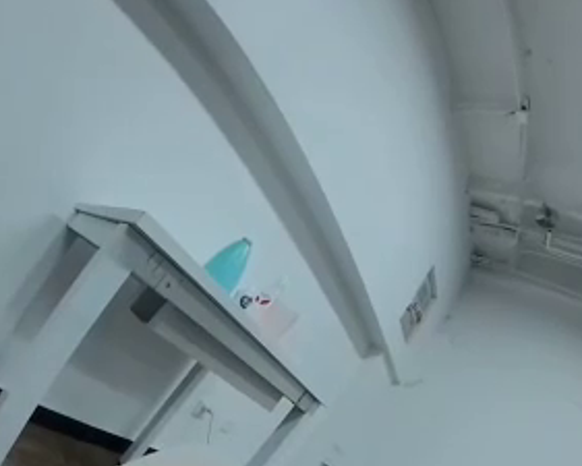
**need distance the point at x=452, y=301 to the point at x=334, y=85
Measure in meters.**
2.38 metres.

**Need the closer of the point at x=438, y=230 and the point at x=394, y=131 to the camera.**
The point at x=394, y=131.

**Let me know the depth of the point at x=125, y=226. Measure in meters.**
0.42 metres.

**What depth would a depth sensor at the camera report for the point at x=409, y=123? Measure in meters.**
1.84 metres.

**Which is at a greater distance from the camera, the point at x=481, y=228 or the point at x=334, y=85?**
The point at x=481, y=228.

